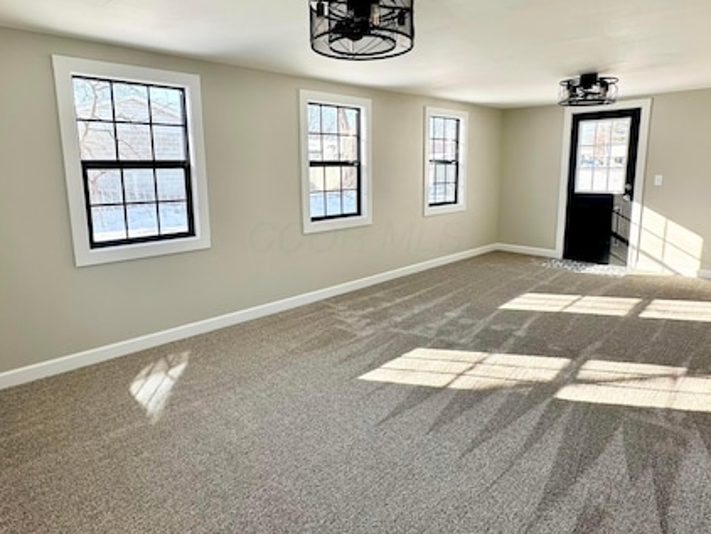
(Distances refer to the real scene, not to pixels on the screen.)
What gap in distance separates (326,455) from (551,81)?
4.19 m

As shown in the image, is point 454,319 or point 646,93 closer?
point 454,319

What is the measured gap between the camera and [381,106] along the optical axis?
503cm

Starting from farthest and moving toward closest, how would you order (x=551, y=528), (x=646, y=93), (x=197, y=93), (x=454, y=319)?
(x=646, y=93) → (x=454, y=319) → (x=197, y=93) → (x=551, y=528)

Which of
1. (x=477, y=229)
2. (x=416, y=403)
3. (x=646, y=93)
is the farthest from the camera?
(x=477, y=229)

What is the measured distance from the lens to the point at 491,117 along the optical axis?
655cm

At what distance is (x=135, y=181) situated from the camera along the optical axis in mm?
3364

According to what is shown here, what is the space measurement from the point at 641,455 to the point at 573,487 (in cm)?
46

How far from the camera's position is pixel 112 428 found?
248 cm

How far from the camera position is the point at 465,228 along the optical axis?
21.5 feet

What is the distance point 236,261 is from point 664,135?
17.0 ft

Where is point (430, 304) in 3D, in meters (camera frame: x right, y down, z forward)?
(0.75, 0.35, 4.55)

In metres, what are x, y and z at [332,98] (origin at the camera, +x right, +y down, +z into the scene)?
(-0.23, -1.73, 4.46)

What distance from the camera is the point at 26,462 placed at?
2220 millimetres

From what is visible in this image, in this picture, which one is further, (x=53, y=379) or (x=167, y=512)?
(x=53, y=379)

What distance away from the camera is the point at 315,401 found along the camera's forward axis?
2.72 m

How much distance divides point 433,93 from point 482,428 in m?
4.10

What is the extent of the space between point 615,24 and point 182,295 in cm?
363

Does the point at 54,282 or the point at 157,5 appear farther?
the point at 54,282

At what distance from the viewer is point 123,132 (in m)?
3.25

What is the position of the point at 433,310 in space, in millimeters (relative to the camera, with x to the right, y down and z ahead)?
(750, 400, 4346)

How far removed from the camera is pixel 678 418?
2488 millimetres

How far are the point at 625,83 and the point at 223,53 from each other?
415 centimetres
